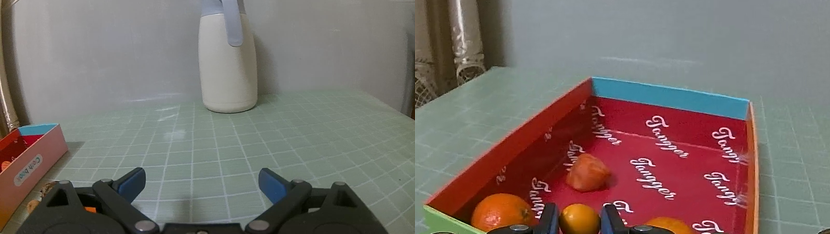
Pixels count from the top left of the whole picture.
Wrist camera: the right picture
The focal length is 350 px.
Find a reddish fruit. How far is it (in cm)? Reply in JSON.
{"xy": [588, 173], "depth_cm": 26.9}
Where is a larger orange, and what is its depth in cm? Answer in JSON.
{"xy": [499, 211], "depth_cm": 19.2}
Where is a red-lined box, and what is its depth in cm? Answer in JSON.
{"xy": [510, 143], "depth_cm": 24.2}
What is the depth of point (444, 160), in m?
0.323
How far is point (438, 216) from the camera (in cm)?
16.2
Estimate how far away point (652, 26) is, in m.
0.543
